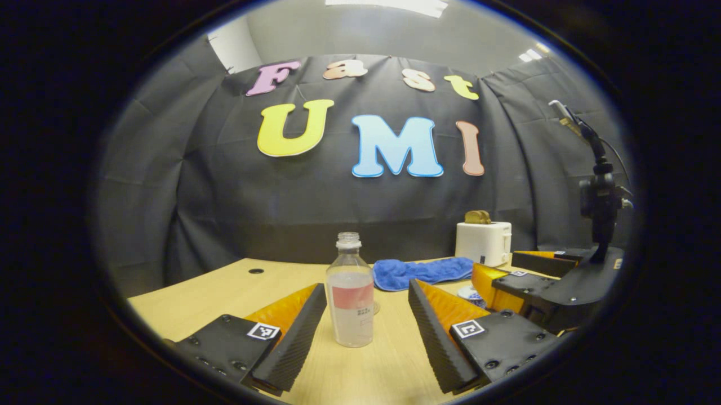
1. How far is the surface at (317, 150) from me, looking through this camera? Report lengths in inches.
About 25.8in.
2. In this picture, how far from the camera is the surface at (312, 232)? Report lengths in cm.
The surface at (312, 232) sits about 63.8cm away.
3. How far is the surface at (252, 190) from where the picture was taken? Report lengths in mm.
The surface at (252, 190) sits about 649mm away.
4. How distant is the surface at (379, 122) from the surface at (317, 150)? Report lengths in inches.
About 11.2in, straight-line.
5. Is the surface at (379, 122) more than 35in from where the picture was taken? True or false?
false
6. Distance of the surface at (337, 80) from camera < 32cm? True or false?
false
